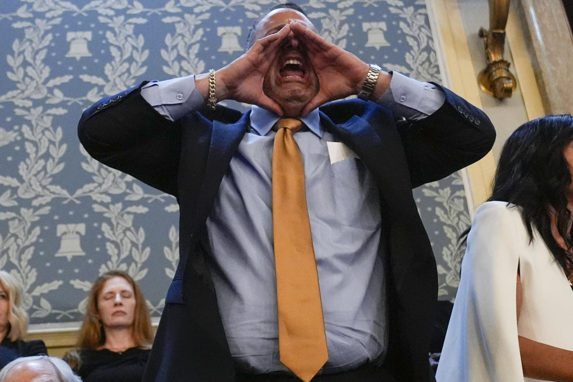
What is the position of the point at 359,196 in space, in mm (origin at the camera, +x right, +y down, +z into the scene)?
(134, 9, 1224)

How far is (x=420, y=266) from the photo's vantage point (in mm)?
1140

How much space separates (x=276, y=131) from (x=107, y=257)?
1.66 metres

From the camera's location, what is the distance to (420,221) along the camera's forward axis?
1154mm

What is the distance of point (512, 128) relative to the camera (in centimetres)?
306

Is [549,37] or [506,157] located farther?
[549,37]

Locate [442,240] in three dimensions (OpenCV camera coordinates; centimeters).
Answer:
(67, 21, 287)

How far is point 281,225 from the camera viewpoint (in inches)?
44.6

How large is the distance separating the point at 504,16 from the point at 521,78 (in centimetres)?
31

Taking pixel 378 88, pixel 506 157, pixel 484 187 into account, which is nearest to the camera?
pixel 378 88

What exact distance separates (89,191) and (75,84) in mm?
547

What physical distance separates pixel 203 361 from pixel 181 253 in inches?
6.8

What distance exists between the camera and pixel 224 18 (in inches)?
129

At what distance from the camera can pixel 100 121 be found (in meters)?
1.22

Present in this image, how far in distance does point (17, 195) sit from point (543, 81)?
242 cm

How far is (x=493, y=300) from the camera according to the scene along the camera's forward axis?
135cm

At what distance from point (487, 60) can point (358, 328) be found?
2.44 m

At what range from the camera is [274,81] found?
52.6 inches

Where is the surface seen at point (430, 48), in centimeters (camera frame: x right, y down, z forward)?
(70, -70, 326)

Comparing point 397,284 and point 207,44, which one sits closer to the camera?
point 397,284

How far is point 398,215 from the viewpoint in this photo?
1148 mm

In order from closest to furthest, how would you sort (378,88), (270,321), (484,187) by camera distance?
(270,321) → (378,88) → (484,187)
